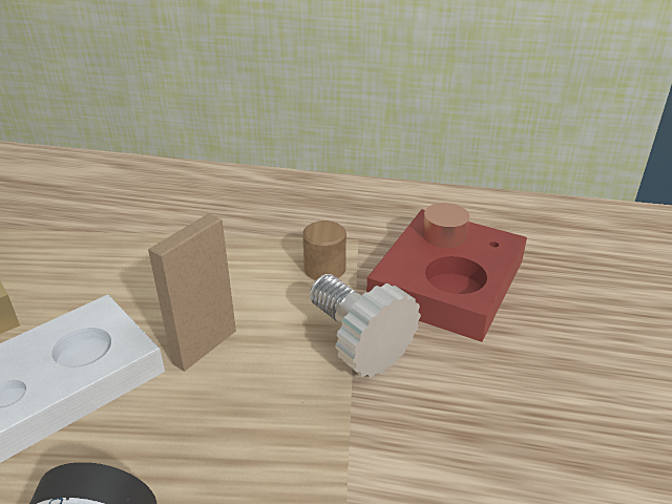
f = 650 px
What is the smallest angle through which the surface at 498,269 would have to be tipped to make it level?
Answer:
approx. 0°
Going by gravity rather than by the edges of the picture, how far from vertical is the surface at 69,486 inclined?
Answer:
approx. 85°
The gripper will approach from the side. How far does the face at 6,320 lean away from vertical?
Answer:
approx. 0°
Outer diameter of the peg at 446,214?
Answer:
approx. 2.8 centimetres
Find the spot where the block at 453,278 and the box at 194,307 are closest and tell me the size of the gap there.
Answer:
approx. 7.9 centimetres
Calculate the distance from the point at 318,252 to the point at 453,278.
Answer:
approx. 8.4 centimetres
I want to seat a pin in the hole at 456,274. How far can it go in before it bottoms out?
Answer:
approx. 1.3 centimetres
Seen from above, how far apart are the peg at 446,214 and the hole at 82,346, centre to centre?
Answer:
approx. 22.3 centimetres
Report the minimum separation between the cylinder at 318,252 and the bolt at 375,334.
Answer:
approx. 2.9 centimetres
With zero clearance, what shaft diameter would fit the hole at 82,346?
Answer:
approx. 2.9 centimetres
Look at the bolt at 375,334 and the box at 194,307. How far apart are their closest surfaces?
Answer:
approx. 4.2 centimetres
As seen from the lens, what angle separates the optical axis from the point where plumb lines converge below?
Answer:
approx. 54°
